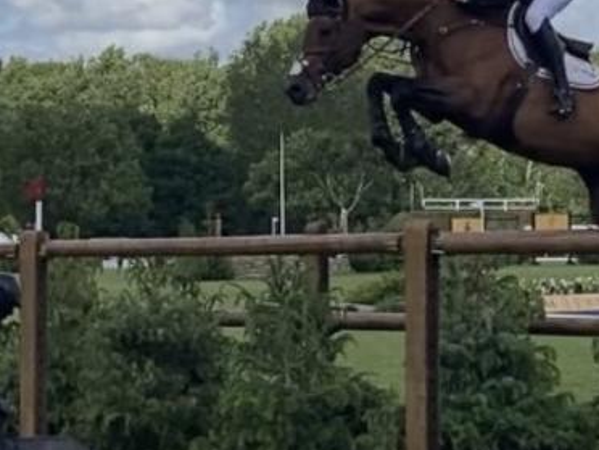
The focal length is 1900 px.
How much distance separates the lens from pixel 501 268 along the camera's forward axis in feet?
32.7

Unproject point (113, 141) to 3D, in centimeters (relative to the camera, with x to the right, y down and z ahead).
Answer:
(-655, -295, 6740)

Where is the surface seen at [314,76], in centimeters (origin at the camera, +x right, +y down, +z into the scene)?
(7, -68, 879)

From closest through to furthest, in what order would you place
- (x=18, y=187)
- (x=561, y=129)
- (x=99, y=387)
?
(x=561, y=129) < (x=99, y=387) < (x=18, y=187)

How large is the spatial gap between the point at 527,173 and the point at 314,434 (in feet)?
217

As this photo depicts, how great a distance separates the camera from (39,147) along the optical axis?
220 ft

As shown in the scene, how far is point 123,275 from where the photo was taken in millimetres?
11485

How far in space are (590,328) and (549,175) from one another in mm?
65579

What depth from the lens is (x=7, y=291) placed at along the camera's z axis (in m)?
5.49

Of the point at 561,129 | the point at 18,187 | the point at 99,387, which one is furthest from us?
the point at 18,187

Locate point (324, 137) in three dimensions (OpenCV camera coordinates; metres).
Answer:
(0.69, -2.40, 52.67)

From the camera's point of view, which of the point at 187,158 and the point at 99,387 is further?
the point at 187,158

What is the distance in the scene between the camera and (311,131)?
59.0 m

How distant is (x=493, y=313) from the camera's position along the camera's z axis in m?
8.94

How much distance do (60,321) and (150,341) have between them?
1.04 meters

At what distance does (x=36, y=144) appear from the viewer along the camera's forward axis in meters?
67.2

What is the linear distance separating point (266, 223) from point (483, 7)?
5979 centimetres

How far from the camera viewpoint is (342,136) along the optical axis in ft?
183

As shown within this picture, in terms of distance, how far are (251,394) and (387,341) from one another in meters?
13.3

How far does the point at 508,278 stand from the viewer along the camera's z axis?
937cm

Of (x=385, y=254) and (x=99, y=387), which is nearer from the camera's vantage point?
(x=385, y=254)

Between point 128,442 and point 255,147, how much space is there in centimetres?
6312

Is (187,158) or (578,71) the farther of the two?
(187,158)
